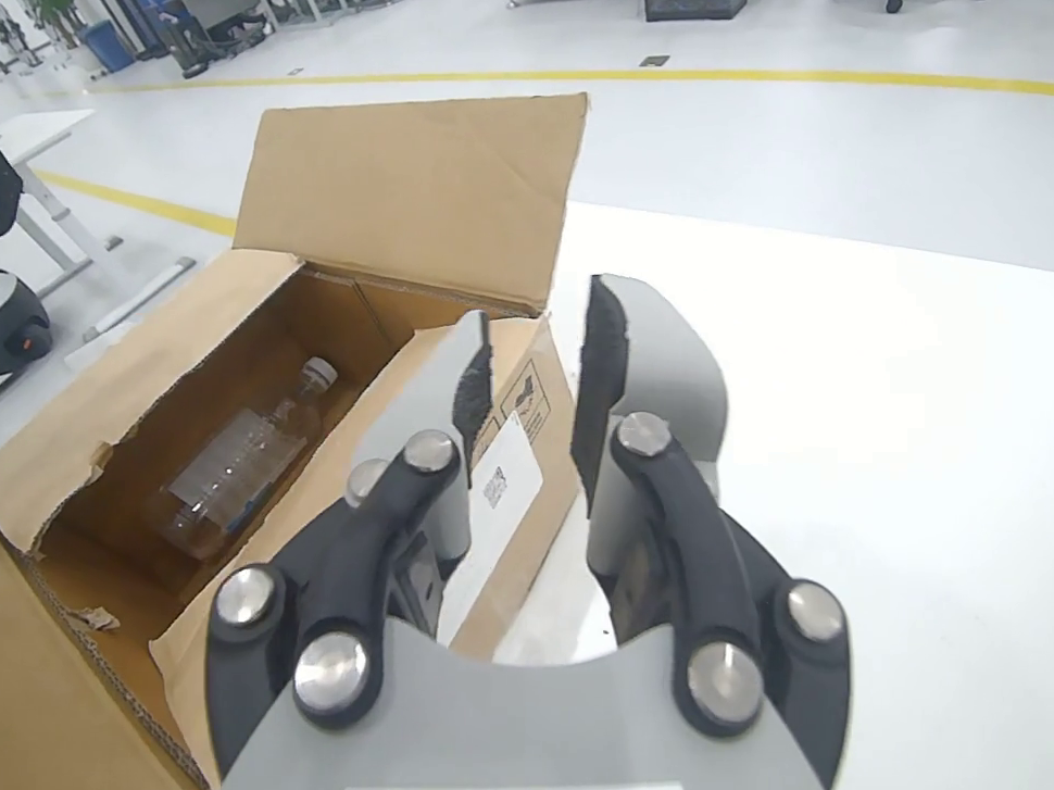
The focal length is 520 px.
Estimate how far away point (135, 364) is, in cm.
34.3
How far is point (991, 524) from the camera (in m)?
0.29
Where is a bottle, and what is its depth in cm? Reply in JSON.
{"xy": [224, 486], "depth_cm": 40.1}
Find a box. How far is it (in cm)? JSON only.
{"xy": [30, 753], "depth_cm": 17.5}
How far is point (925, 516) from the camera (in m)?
0.31
